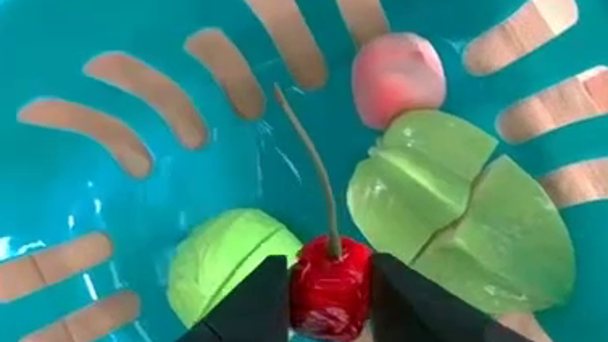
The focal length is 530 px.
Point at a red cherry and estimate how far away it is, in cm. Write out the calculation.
Position in the image: (329, 287)
Edge pixels: (328, 340), (331, 253)
Apparent span = sqrt((331 - 328)^2 + (340 - 253)^2) = 87 px
Real span ≈ 1.6 cm
Depth = focal length * real span / apparent span = 530 * 1.6 / 87 = 9.7 cm
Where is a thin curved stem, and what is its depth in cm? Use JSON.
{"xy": [279, 95], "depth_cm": 20.2}
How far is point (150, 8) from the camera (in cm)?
14.2
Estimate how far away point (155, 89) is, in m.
0.188
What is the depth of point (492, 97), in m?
0.187
